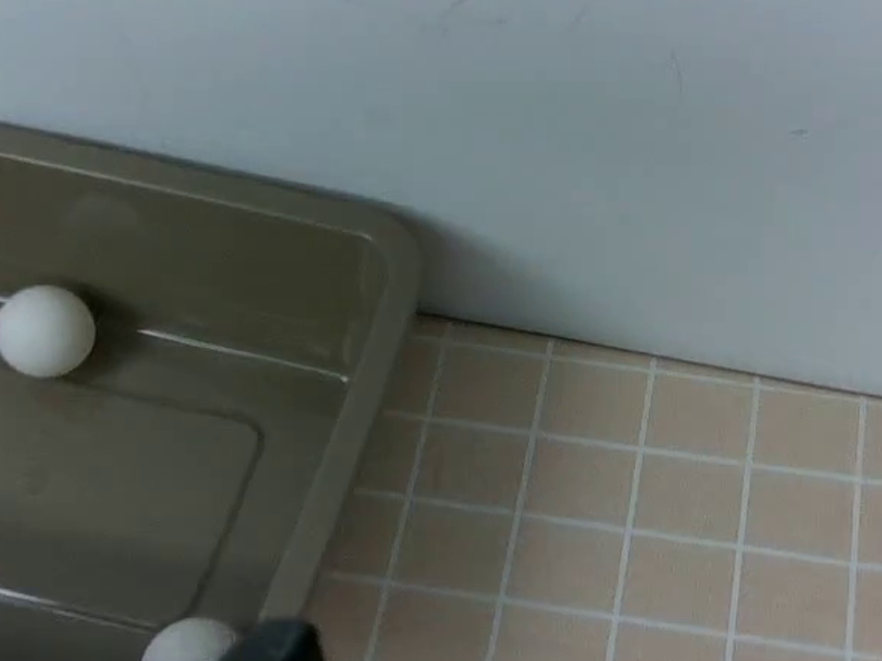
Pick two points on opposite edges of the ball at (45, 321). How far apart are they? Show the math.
Real size ≈ 3.9 cm
Edges: (45, 286), (45, 377)
Size in the image = 377 - 286 = 91 px
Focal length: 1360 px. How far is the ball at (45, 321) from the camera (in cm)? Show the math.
Distance from the camera = focal length × real size / size in the image = 1360 × 3.9 / 91 = 58.3 cm
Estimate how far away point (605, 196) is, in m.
0.529
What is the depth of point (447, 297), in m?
0.618
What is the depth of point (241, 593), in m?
0.562
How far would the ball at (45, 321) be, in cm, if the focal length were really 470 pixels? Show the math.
Distance from the camera = focal length × real size / size in the image = 470 × 3.9 / 91 = 20.1 cm
